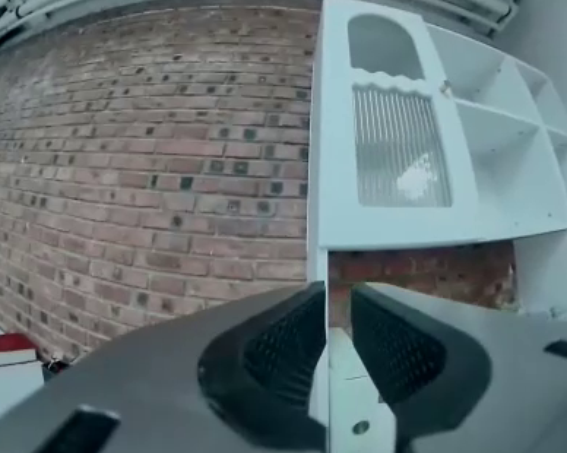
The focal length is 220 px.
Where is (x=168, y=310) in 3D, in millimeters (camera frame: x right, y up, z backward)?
(-337, -253, -651)

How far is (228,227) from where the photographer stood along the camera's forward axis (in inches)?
26.44

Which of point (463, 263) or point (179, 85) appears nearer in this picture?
point (463, 263)

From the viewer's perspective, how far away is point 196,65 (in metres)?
0.765

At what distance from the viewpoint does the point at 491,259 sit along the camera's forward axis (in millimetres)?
607

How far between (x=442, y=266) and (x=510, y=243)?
1.201 ft

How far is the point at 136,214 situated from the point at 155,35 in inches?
35.31

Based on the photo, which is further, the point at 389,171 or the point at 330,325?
the point at 330,325

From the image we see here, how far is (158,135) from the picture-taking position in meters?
0.725

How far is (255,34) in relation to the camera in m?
0.781

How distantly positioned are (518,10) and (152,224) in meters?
2.301

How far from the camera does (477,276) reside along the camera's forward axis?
0.605 m

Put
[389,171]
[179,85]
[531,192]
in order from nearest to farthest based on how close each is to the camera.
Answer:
[389,171]
[531,192]
[179,85]

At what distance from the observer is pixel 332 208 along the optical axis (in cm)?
32.5

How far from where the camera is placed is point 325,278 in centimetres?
32.8

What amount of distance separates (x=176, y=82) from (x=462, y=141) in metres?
0.999

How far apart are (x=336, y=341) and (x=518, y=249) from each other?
2.223 ft

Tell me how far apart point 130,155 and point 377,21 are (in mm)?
908

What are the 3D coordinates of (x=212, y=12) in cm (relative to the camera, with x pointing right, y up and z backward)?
(-44.4, 105.8, -82.4)

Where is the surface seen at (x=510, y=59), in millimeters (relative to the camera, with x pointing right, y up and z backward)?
(806, 568, -375)

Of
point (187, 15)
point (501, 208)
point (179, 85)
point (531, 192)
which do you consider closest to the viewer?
point (531, 192)

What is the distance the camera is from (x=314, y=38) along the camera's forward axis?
76.6 centimetres

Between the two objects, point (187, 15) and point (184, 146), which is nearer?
point (184, 146)
